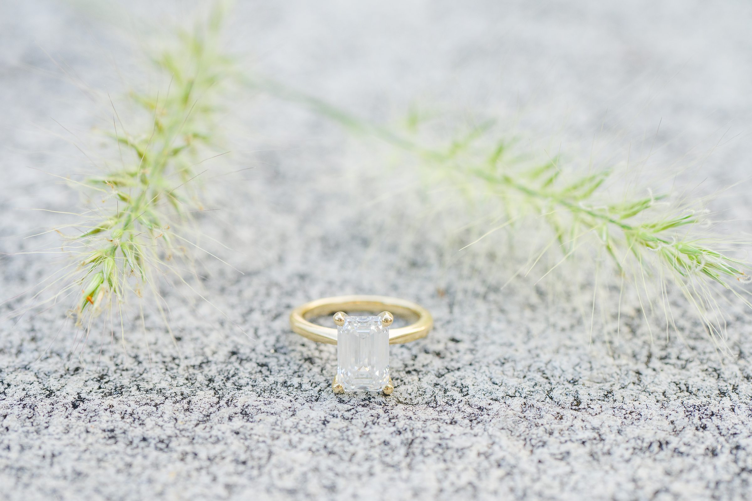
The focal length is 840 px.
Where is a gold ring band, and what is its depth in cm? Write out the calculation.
Location: (360, 306)
Edge pixels: (289, 316), (432, 318)
Apparent size = sqrt((432 - 289)^2 + (318 - 316)^2) = 143 px
Real size ≈ 2.2 cm
Distance = focal length * real size / apparent size = 840 * 2.2 / 143 = 12.9 cm
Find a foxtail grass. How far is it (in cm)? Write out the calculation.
Location: (144, 189)
Edge pixels: (86, 334), (221, 8)
Apparent size = sqrt((221 - 86)^2 + (334 - 8)^2) = 353 px
Real size ≈ 5.2 cm
Distance = focal length * real size / apparent size = 840 * 5.2 / 353 = 12.4 cm
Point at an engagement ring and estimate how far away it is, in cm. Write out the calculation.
Location: (362, 336)
Edge pixels: (292, 330), (425, 336)
Apparent size = sqrt((425 - 292)^2 + (336 - 330)^2) = 133 px
Real size ≈ 1.8 cm
Distance = focal length * real size / apparent size = 840 * 1.8 / 133 = 11.4 cm
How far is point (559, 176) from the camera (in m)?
0.128
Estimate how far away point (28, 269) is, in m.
0.135
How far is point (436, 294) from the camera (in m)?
0.137
